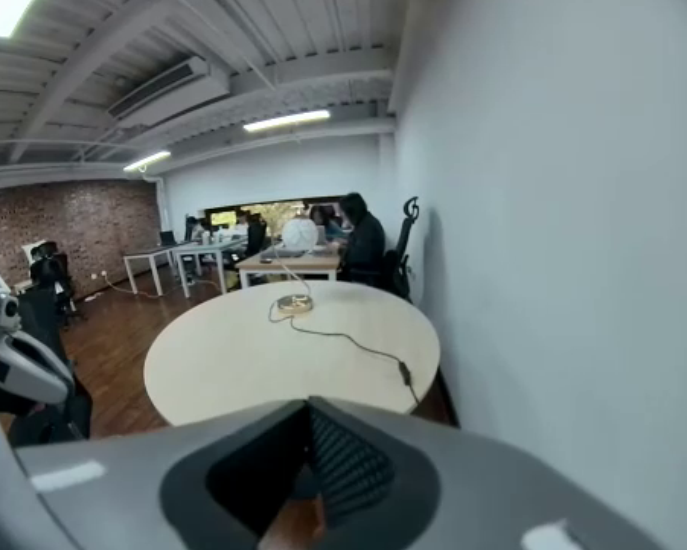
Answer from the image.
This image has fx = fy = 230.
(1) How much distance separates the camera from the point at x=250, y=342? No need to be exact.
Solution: About 65 cm.
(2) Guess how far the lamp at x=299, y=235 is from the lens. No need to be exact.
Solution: About 76 cm.
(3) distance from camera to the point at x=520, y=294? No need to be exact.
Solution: About 70 cm.
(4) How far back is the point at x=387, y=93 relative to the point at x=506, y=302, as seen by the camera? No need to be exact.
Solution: About 242 cm.
